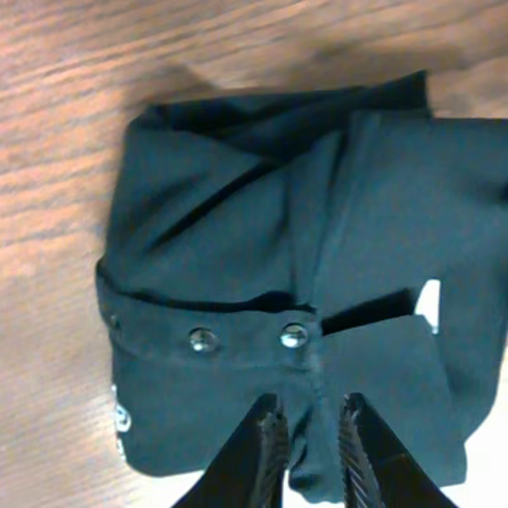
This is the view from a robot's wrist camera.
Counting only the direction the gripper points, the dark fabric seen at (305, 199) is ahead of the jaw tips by 110 mm.
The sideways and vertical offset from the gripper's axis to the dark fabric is 3 mm to the left and 9 mm up.
